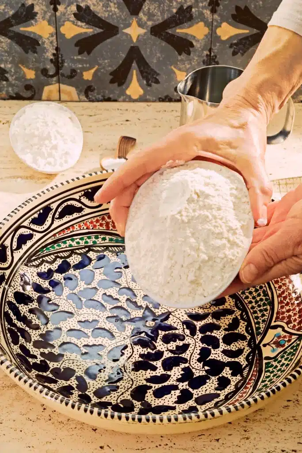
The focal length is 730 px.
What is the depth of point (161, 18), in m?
0.876
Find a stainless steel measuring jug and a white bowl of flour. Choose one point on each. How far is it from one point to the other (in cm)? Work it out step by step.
Stainless steel measuring jug: pixel (211, 97), depth ≈ 85.5 cm
White bowl of flour: pixel (189, 232), depth ≈ 60.4 cm
Offset across the image ≈ 16.1 cm
Depth offset = 85.5 - 60.4 = 25.1 cm
Total distance = sqrt(offset across the image^2 + depth offset^2) = sqrt(16.1^2 + 25.1^2) = 29.8 cm
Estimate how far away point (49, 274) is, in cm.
70.9
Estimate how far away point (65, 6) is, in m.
0.862
